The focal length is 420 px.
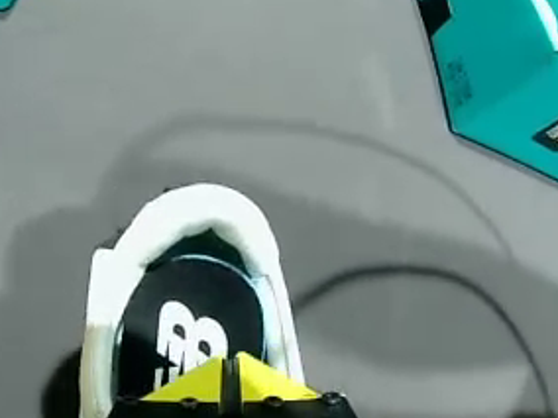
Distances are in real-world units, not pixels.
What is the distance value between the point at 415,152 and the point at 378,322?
15.1cm

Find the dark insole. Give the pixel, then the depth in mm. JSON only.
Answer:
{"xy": [189, 326], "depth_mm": 154}

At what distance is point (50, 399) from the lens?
18.4 centimetres

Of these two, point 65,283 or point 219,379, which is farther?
point 65,283

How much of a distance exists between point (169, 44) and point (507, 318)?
1.206 ft

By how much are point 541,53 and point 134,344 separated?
0.340 meters

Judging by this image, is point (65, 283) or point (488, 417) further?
point (488, 417)

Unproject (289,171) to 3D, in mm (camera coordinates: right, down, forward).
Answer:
(8, -26, 288)

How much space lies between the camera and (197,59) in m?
0.291

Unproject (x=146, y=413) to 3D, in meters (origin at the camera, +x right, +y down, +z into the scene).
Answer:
(-0.027, 0.044, 0.077)

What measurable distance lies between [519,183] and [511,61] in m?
0.149

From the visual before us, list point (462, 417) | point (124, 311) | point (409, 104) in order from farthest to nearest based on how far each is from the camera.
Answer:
point (409, 104) → point (462, 417) → point (124, 311)

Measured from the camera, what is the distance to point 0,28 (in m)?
0.238

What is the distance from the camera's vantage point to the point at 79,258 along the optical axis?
216 mm

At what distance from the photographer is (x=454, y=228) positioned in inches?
13.13

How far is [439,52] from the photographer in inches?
15.62

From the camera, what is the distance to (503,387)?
1.002 feet

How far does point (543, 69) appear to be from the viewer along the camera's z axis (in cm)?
27.3
